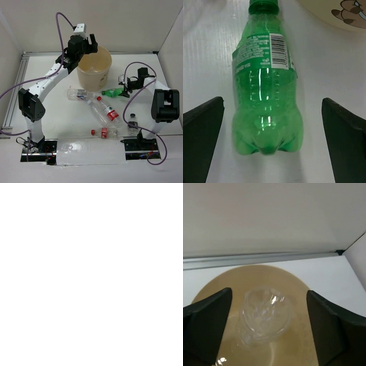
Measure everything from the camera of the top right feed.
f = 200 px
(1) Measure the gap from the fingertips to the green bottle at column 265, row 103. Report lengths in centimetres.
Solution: ~1.1cm
